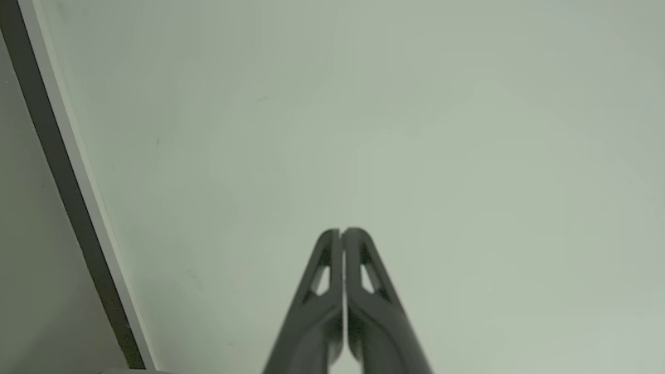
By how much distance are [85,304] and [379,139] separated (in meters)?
0.66

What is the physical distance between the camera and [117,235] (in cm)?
76.1

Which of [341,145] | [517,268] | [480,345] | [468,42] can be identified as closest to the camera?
[468,42]

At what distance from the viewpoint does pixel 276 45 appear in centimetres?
59.6

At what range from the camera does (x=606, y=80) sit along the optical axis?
0.60 metres

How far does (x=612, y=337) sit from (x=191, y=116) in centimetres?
96.5

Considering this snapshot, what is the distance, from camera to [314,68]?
61.0cm

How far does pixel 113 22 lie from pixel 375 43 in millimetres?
378

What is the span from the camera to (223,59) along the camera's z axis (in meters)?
0.61

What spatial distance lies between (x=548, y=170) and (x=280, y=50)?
0.48 meters

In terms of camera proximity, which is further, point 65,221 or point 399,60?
point 65,221

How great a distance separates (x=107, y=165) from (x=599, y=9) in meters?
0.79

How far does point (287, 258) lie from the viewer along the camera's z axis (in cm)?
77.5

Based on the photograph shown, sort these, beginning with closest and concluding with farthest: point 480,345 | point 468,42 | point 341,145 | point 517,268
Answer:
point 468,42 → point 341,145 → point 517,268 → point 480,345

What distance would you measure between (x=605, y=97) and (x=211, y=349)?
2.975 ft

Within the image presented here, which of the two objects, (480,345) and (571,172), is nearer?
(571,172)

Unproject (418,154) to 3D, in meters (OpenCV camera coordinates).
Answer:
(0.142, -0.053, 0.670)

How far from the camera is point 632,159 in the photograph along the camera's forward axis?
659mm

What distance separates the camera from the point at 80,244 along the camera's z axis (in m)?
0.76

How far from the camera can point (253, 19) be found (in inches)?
22.88

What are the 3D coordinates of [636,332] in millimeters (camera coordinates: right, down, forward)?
(659, 316, 838)

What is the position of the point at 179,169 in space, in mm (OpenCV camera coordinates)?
(-260, -30, 693)

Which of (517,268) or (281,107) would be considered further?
(517,268)
